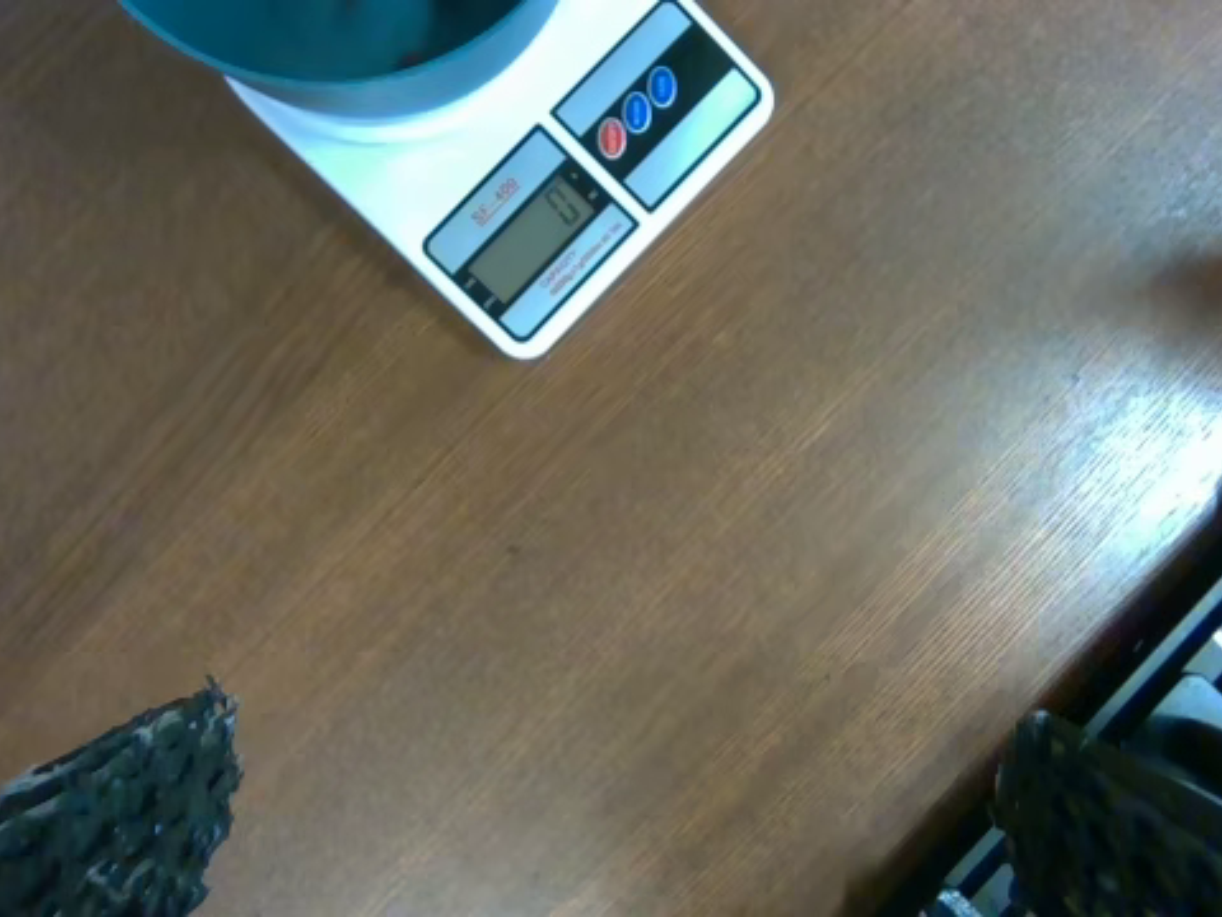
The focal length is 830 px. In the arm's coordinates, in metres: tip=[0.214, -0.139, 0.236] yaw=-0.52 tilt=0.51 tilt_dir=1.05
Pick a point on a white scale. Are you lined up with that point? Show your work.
White scale: at (520, 202)
Spot straight below the gripper: (630, 572)
Error right in the image ≈ -0.045 m
Error up in the image ≈ 0.146 m
Image right, in the arm's axes = (cos(yaw), sin(yaw)) = (cos(-0.52), sin(-0.52)) = (0.868, -0.497)
Image up, in the arm's axes = (-sin(yaw), cos(yaw)) = (0.497, 0.868)
Move = error right × image right + error up × image up = -0.045 × (0.868, -0.497) + 0.146 × (0.497, 0.868) = (0.034, 0.149) m
Target = tip + move = (0.214, -0.139) + (0.034, 0.149) = (0.248, 0.010) m
Distance to move = √(0.034² + 0.149²) = 0.153 m
Lined up (within 0.02 m)? 0.153 ≥ 0.02, so no
